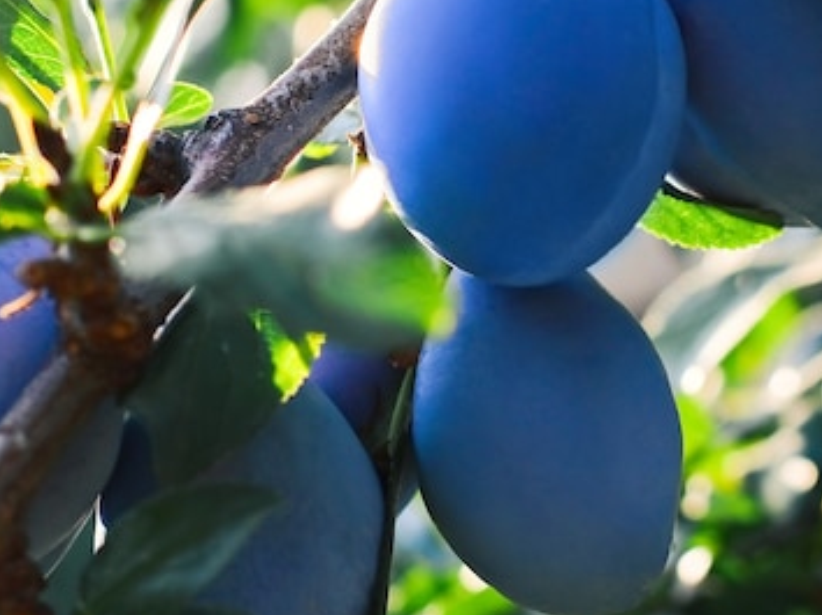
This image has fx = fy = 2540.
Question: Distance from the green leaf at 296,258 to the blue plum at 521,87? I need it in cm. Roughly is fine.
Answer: 7 cm

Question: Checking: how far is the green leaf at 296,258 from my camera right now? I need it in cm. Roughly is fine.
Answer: 26 cm

